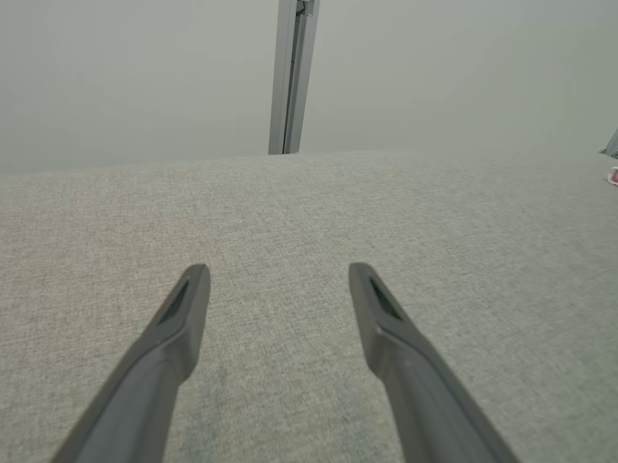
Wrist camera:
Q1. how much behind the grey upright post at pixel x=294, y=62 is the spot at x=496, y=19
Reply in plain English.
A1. Roughly 0.092 metres.

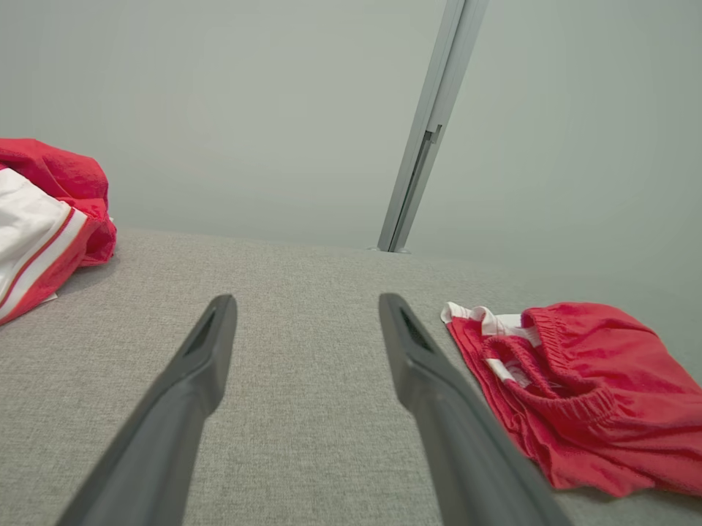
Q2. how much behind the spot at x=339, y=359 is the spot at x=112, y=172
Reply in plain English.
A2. Roughly 0.356 metres.

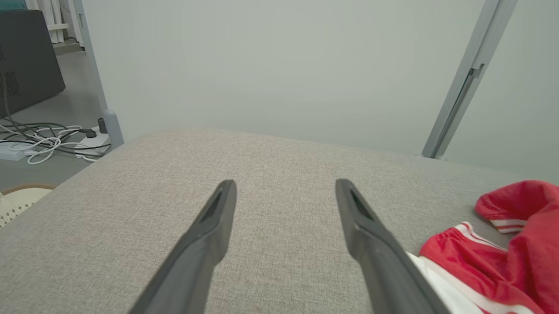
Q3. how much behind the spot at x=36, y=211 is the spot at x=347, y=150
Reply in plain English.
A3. Roughly 0.146 metres.

